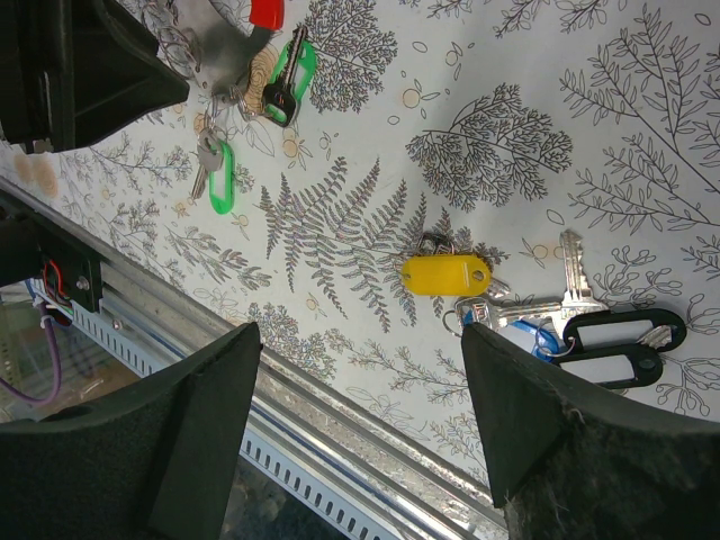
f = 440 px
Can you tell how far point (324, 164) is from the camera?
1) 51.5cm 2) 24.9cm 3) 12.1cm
2) 24.9cm

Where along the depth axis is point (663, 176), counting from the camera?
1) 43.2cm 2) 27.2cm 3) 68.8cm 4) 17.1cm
4) 17.1cm

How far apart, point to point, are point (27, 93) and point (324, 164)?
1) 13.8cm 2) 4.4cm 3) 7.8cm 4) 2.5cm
1) 13.8cm

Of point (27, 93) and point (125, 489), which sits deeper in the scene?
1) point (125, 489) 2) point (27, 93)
2) point (27, 93)

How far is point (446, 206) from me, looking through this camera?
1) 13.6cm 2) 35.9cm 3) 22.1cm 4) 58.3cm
3) 22.1cm

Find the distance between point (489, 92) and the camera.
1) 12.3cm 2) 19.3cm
2) 19.3cm

